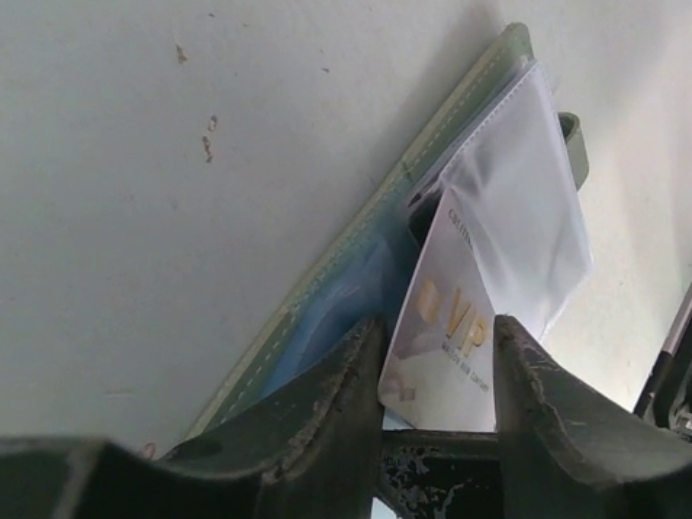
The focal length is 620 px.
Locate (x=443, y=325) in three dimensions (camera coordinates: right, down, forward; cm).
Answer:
(2.5, 1.7, 15.5)

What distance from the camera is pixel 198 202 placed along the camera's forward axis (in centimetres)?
11.5

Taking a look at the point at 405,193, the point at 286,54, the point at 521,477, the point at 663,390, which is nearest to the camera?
the point at 521,477

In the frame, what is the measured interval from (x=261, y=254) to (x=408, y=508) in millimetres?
67

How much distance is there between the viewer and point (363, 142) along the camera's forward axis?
140 millimetres

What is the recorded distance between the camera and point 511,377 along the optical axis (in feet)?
0.33

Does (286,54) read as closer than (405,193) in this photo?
Yes

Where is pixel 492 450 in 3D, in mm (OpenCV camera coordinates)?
(34, 44, 140)

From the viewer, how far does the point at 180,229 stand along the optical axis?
11.4 cm

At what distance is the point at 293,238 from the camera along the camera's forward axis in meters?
0.13

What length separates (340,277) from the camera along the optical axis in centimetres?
14.3

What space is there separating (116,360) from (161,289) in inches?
0.54

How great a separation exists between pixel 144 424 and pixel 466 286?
8.3 centimetres

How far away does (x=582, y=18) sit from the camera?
19.9 cm

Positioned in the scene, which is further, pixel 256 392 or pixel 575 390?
pixel 256 392

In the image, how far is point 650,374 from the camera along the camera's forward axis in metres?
0.35

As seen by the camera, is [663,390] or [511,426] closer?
[511,426]

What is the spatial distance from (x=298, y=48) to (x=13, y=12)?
0.159 feet

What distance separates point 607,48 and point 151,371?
191mm

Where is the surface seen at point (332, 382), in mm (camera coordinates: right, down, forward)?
(-2, 19, 101)

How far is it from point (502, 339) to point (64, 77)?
86 mm

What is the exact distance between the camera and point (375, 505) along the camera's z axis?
0.17m

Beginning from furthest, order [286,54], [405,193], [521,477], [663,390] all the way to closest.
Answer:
1. [663,390]
2. [405,193]
3. [286,54]
4. [521,477]
